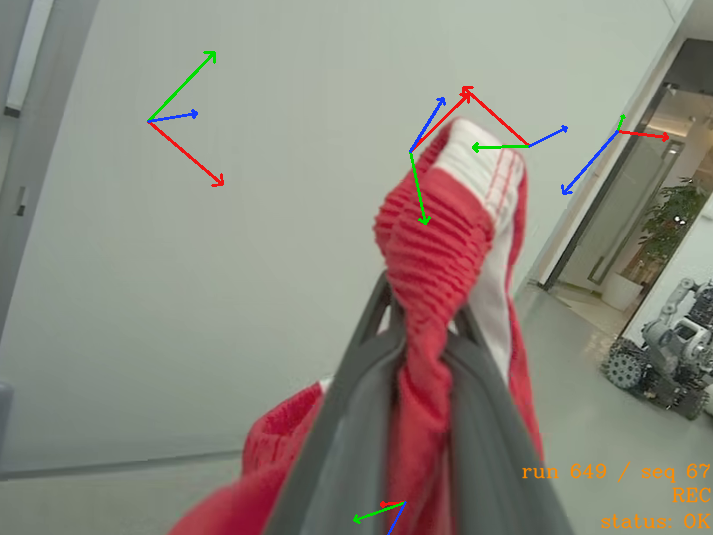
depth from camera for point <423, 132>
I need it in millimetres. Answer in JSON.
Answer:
{"result_mm": 678}
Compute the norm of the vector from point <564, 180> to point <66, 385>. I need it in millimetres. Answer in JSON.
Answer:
{"result_mm": 981}
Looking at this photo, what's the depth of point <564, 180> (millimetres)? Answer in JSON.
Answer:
{"result_mm": 912}
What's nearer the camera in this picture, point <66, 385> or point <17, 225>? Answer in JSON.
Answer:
{"result": "point <17, 225>"}
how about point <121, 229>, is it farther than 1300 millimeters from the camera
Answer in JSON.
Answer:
{"result": false}
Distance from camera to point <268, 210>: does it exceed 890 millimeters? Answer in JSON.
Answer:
{"result": false}
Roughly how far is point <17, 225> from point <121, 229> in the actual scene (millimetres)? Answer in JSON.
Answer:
{"result_mm": 101}
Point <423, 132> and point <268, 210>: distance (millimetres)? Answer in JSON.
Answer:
{"result_mm": 276}
